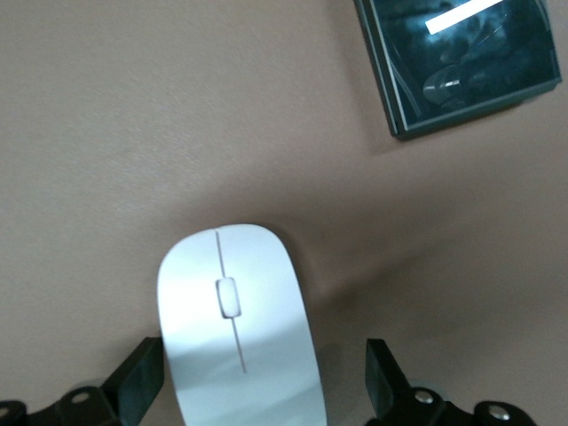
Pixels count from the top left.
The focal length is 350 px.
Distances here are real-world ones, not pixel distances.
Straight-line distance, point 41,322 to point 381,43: 18.8 cm.
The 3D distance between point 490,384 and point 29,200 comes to 23.1 cm.
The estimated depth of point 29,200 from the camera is 14.3 cm.
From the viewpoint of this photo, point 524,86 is 15.0 cm away.
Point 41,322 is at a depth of 14.8 cm.
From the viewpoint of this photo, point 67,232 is 14.6 cm away.
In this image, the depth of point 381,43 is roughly 14.3 cm.
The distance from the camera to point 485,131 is 15.9 cm.
